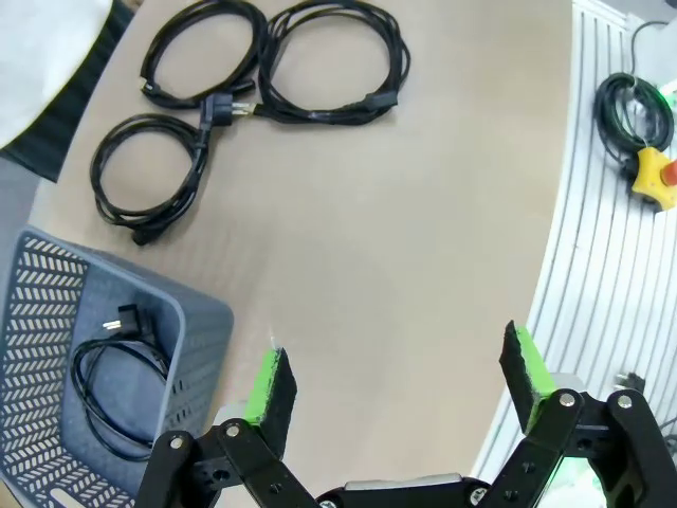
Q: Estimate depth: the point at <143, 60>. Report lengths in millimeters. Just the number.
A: 403
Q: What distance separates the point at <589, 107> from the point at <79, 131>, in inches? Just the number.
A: 29.9
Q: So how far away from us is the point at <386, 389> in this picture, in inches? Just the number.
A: 14.2
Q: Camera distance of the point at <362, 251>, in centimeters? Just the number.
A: 37.3
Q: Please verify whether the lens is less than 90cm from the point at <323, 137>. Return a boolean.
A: True
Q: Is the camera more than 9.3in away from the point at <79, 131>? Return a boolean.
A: True
